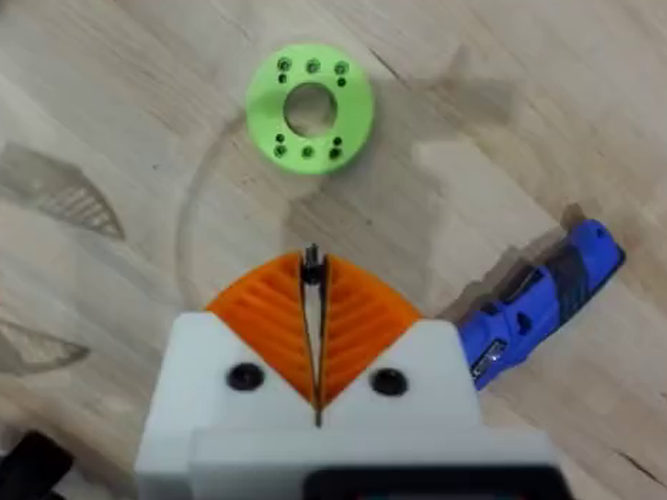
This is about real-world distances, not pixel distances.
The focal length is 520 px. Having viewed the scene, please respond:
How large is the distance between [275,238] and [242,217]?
30 mm

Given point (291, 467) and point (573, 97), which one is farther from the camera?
point (573, 97)

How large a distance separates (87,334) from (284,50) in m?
0.267

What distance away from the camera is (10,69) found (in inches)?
13.86

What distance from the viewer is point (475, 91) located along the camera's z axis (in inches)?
14.94

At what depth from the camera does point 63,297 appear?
39.8cm

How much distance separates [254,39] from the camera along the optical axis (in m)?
0.359

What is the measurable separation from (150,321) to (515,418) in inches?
12.36

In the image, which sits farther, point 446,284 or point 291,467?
point 446,284

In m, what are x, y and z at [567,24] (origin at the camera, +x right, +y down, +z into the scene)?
(0.164, -0.158, 0.372)

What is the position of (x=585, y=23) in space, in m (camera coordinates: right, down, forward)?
(0.176, -0.159, 0.372)

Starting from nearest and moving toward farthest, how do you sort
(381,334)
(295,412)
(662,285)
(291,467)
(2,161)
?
(291,467) → (295,412) → (381,334) → (2,161) → (662,285)

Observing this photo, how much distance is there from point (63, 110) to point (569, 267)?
380 millimetres

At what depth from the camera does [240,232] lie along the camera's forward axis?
0.394m

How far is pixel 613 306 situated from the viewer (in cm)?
43.1

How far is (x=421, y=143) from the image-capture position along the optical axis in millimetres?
386

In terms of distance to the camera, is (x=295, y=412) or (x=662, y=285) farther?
(x=662, y=285)

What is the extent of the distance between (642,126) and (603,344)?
0.174m

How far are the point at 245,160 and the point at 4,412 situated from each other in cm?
29.2

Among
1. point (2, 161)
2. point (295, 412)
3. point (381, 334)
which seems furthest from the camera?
point (2, 161)

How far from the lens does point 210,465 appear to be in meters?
0.107

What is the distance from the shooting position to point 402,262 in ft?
1.343

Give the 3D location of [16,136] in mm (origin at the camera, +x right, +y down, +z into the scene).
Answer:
(-230, -83, 364)
